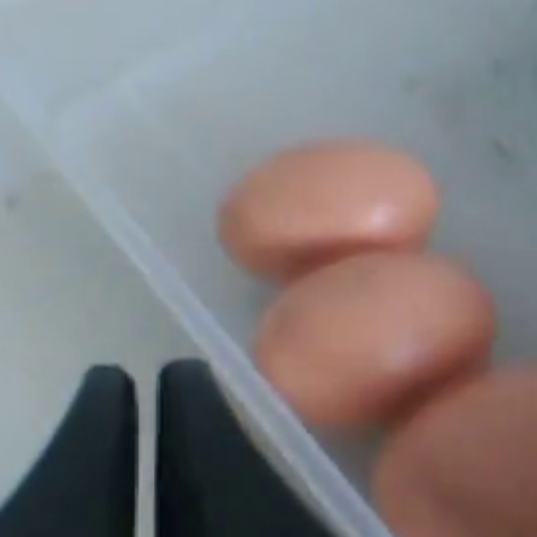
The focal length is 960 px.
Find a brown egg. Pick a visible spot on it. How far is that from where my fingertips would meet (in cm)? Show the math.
Where the fingertips would meet: pixel (143, 428), depth ≈ 12.0 cm
Brown egg: pixel (321, 204), depth ≈ 24.7 cm
Ahead = object depth − fingertip depth = 24.7 − 12.0 = 12.7 cm
Right of the fingertips ≈ 4.5 cm
Down from the fingertips ≈ -2.4 cm
Distance = √(ahead² + right² + down²) = √(12.7² + 4.5² + (-2.4)²) = 13.7 cm
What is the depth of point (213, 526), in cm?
8.0
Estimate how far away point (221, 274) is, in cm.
29.1
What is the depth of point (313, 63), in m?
0.346
